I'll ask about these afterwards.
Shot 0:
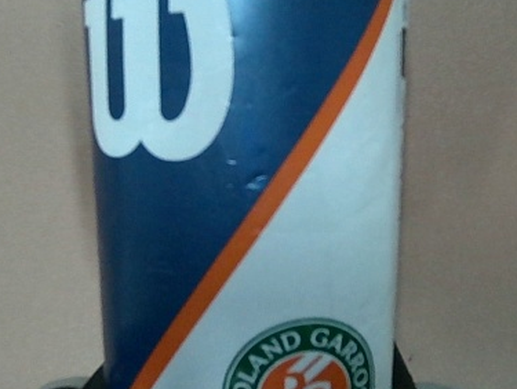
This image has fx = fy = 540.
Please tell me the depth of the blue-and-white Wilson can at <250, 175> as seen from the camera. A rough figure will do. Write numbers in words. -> Ninety-one millimetres
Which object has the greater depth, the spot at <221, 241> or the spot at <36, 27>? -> The spot at <36, 27>
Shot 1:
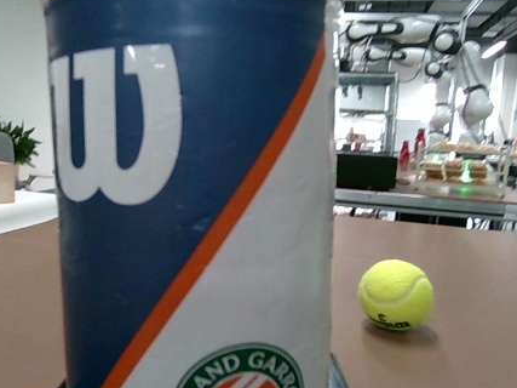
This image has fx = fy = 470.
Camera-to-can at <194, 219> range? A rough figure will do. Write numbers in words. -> Eighty-eight millimetres
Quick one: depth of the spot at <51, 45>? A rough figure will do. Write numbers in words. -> Ninety-six millimetres
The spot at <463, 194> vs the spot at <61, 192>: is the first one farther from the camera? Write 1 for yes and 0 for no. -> 1
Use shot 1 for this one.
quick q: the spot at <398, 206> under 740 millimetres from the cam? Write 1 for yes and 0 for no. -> 0
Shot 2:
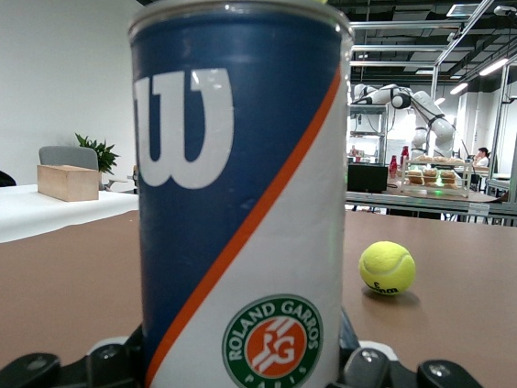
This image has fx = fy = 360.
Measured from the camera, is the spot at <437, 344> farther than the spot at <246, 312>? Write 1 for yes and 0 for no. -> 1
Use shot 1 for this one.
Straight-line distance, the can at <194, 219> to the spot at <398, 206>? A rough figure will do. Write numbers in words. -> One thousand six hundred twelve millimetres
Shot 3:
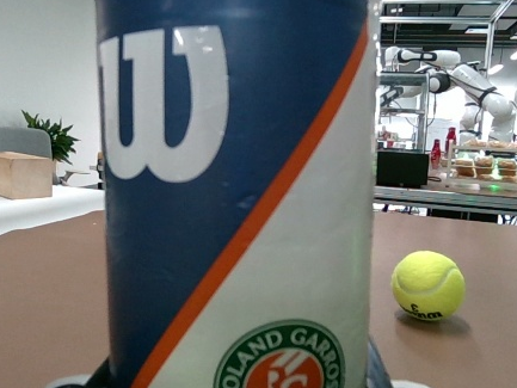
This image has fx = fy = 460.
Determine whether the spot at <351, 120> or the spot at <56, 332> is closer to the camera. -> The spot at <351, 120>
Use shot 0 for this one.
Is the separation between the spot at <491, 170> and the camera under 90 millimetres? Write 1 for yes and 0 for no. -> 0
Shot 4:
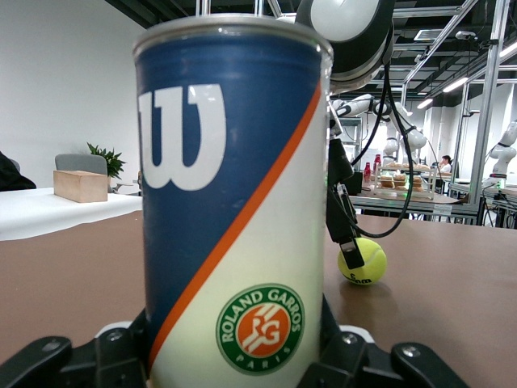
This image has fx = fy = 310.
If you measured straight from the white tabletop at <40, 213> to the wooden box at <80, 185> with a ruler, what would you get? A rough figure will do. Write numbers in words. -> Two hundred twenty-eight millimetres
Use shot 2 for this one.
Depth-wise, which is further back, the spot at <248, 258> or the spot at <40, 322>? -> The spot at <40, 322>
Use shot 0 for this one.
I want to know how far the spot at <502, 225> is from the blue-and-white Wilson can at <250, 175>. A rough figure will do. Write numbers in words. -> One hundred nine millimetres
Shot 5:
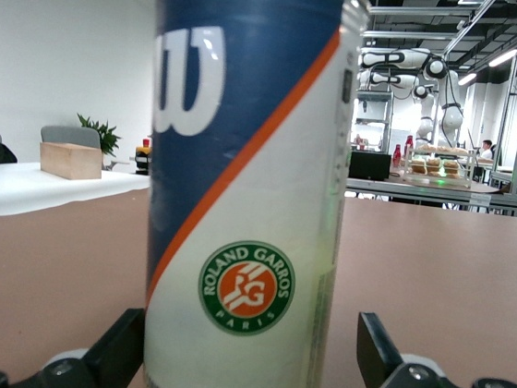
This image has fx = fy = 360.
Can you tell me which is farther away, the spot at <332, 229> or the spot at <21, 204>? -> The spot at <21, 204>
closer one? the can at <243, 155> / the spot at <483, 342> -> The can at <243, 155>
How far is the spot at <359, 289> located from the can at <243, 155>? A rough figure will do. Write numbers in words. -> Three hundred fifty millimetres
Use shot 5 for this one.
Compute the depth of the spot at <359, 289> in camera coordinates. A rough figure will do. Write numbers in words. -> Four hundred four millimetres
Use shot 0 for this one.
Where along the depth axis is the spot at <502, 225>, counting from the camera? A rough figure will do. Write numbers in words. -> One hundred sixty-five millimetres
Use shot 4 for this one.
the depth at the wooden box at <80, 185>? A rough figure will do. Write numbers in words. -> One thousand thirty-six millimetres
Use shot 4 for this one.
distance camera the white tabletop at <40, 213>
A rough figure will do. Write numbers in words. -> Eight hundred twenty-four millimetres
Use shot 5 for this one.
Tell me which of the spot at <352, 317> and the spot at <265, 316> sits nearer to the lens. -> The spot at <265, 316>
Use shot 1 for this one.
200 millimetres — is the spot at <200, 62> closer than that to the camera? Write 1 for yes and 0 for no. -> 1
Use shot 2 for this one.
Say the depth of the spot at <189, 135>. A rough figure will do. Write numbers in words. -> Eighty-nine millimetres
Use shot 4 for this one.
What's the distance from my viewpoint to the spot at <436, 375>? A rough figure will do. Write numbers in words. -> Ninety-two millimetres
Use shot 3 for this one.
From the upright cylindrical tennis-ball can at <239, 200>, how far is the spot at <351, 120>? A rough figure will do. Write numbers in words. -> Twenty-nine millimetres
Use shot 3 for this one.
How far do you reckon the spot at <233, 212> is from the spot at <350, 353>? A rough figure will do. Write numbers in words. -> Forty-four millimetres
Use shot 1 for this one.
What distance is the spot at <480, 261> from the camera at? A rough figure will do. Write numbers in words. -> Seven hundred forty-eight millimetres
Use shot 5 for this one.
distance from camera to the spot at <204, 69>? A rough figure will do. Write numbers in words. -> Ninety-five millimetres
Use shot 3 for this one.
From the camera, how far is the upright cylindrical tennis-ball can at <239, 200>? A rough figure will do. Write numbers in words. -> Ninety millimetres
